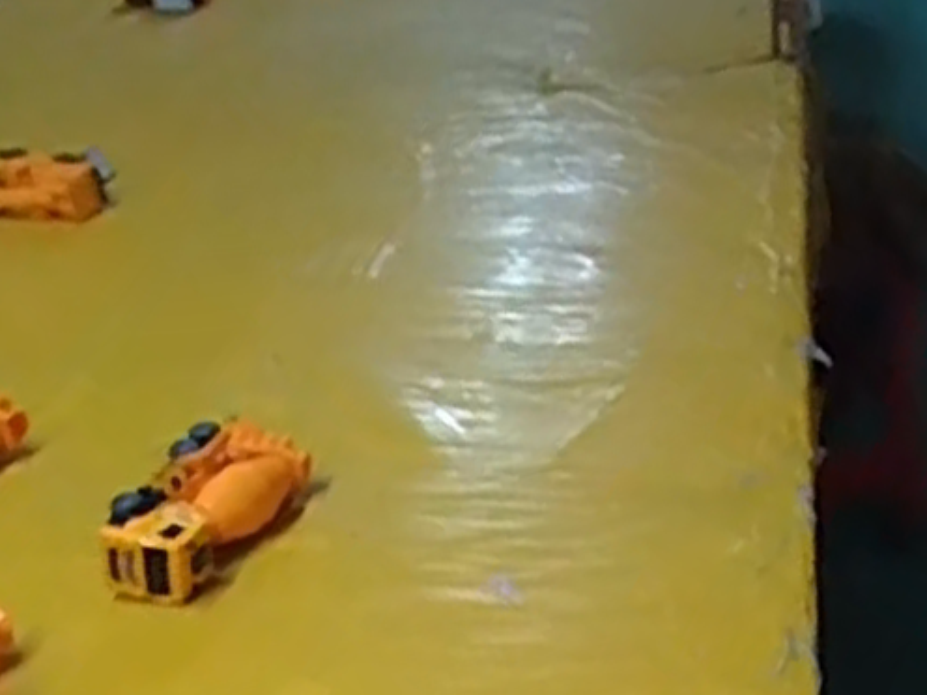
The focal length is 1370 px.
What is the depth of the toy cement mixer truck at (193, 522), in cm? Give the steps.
Edges: (116, 593), (285, 436)
Real size ≈ 10.7 cm
Apparent size = √((285 − 116)² + (593 − 436)²) = 231 px
Depth = focal length × real size / apparent size = 1370 × 10.7 / 231 = 63.5 cm
